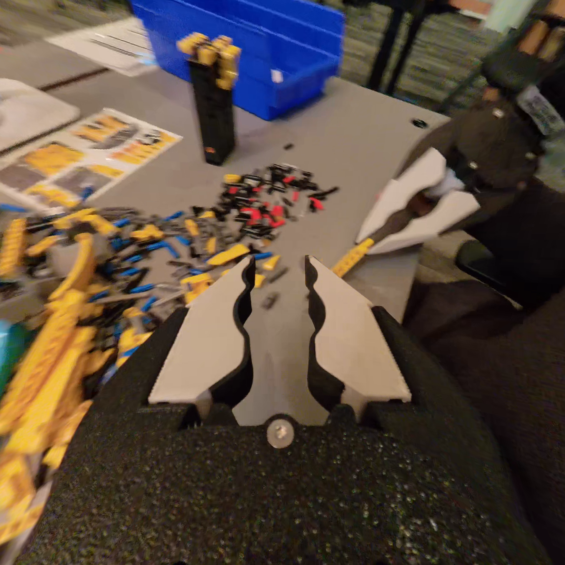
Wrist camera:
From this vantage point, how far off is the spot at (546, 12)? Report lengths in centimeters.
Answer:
146.3
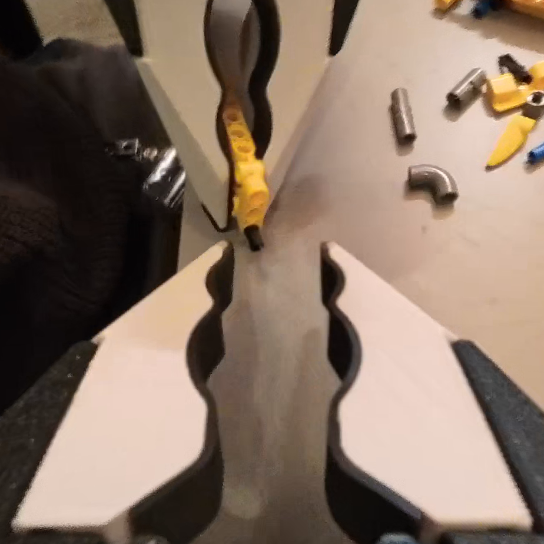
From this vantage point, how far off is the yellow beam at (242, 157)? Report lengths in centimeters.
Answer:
16.3
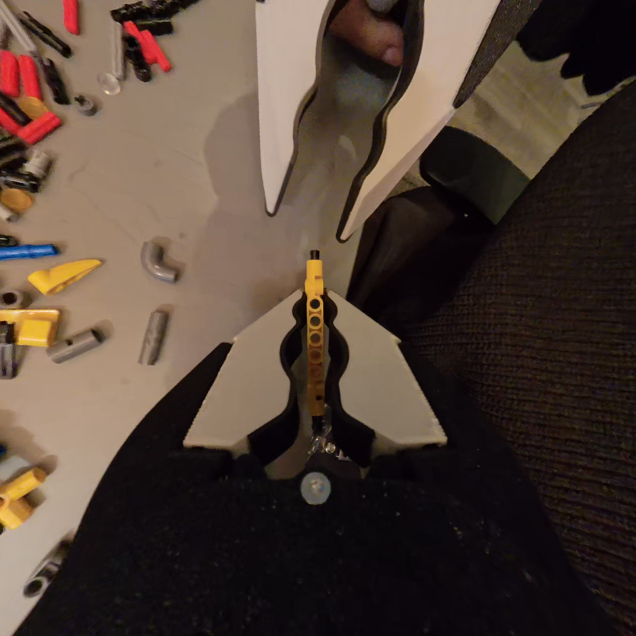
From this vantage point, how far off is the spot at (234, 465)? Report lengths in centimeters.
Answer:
6.1
